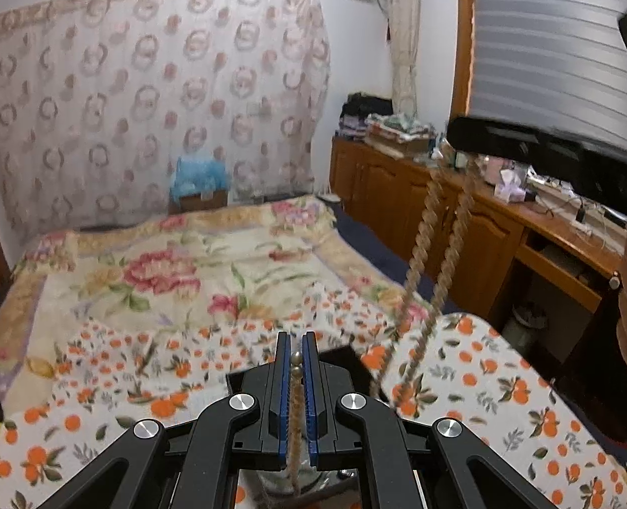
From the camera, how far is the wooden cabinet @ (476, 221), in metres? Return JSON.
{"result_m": 1.288}
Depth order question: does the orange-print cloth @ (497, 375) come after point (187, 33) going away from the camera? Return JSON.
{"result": false}
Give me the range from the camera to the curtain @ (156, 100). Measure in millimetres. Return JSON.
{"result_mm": 1507}
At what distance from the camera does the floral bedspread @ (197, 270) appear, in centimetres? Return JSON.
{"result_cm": 96.6}
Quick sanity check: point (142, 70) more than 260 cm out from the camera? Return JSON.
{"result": false}
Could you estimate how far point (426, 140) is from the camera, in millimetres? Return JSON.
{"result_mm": 1693}
